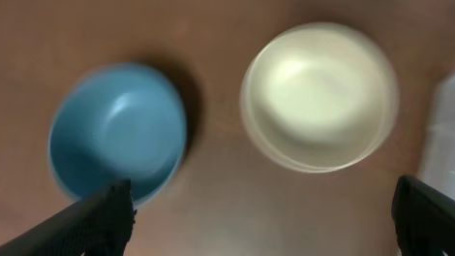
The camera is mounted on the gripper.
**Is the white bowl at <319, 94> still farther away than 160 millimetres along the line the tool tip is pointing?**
Yes.

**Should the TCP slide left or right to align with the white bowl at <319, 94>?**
It's right for the white bowl at <319, 94>.

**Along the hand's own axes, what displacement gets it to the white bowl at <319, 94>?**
Move the gripper 86 millimetres right, 128 millimetres down and 300 millimetres forward.

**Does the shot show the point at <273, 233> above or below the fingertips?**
In the shot, the point at <273, 233> is below the fingertips.

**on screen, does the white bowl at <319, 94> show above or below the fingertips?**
The white bowl at <319, 94> appears above the fingertips in the 2D image.

